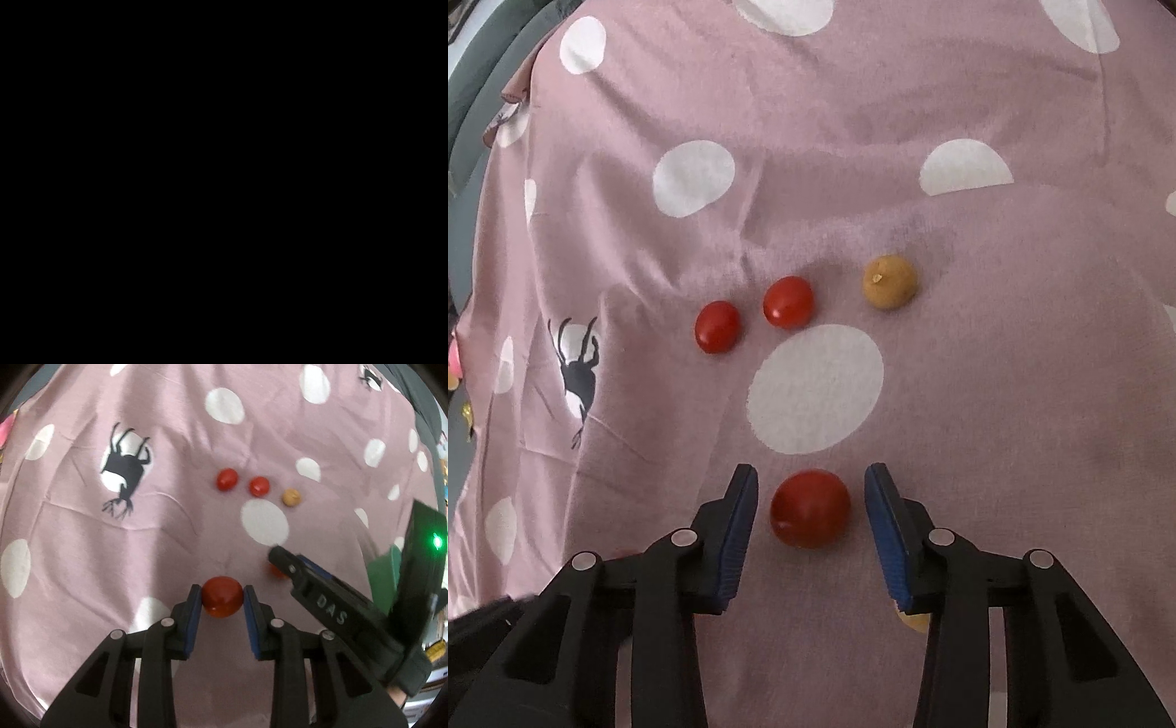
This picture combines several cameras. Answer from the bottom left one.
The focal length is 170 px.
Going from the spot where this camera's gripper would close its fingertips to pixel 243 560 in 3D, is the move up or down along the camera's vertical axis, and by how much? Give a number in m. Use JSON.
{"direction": "up", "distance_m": 0.021}

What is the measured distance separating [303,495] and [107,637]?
11.37 inches

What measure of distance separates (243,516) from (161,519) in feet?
0.331

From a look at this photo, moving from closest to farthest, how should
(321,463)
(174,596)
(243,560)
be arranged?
(174,596) → (243,560) → (321,463)

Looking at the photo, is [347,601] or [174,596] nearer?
[347,601]

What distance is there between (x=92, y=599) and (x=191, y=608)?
0.094m

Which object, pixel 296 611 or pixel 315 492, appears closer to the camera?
pixel 296 611

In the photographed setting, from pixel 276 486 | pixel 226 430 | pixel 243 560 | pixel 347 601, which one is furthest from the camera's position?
pixel 276 486

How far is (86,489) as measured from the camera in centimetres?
13.5

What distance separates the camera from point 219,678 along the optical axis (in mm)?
112

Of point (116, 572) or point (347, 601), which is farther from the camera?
point (116, 572)

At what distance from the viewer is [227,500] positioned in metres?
0.202

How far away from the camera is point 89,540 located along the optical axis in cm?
12.5

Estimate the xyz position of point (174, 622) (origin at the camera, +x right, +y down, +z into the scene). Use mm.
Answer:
(-25, 38, 78)

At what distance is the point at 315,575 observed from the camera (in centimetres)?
8.5

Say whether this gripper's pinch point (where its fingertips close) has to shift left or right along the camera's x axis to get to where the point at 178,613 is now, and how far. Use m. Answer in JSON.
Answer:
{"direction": "left", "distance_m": 0.026}

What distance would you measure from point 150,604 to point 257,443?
0.244m

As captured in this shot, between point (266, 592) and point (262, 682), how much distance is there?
0.306ft

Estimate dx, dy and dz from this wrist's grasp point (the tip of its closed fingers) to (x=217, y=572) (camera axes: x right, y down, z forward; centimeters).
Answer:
(-0.7, -1.1, 2.8)

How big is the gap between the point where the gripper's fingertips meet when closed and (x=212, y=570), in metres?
0.032

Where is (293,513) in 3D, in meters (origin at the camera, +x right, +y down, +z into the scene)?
(0.100, -0.049, 0.232)

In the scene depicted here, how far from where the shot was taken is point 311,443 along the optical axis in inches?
9.68

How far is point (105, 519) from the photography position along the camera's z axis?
14.1 cm

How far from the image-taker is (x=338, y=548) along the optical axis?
22.2cm

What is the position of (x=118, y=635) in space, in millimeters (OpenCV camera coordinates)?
(-52, 44, 64)

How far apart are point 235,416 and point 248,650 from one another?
0.300 m

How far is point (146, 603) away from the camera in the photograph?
0.338 ft
